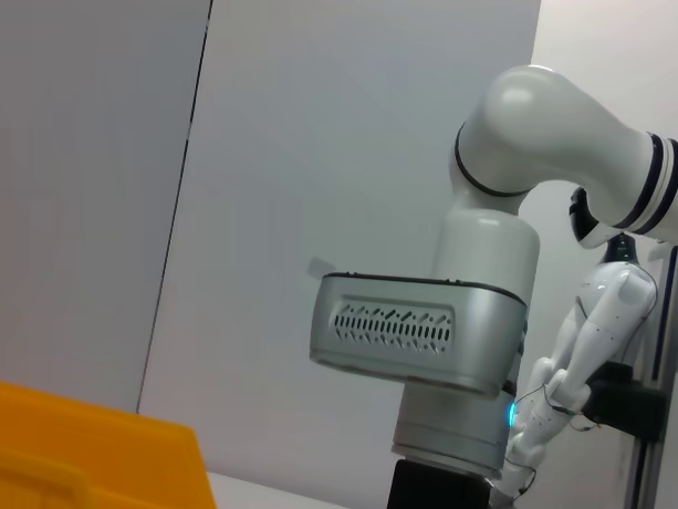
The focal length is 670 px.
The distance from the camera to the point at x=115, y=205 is 28 in.
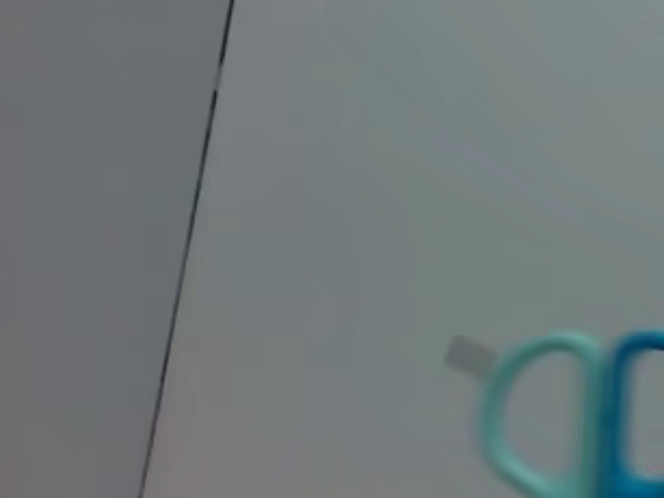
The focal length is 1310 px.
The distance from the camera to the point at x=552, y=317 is 31 in.
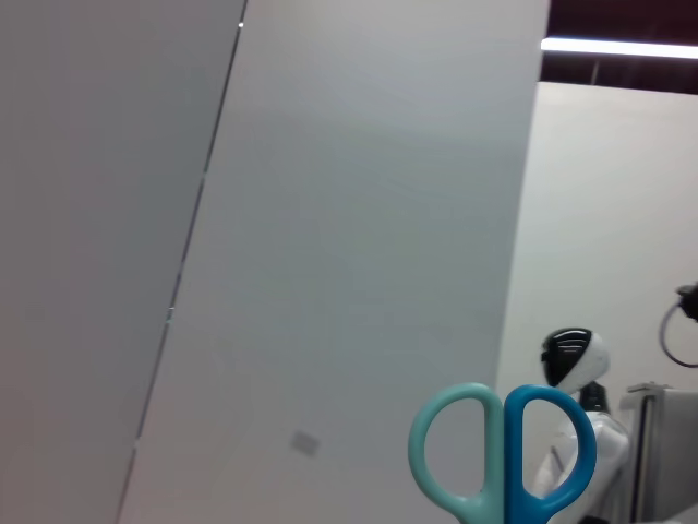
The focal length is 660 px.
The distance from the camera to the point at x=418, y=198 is 32 in.
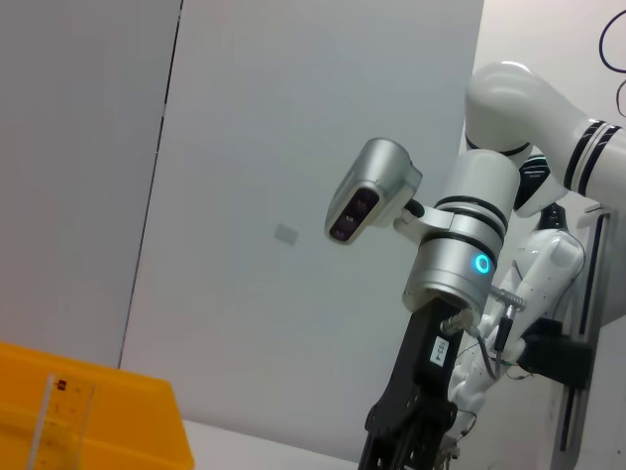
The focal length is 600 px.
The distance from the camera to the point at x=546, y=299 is 74 in.
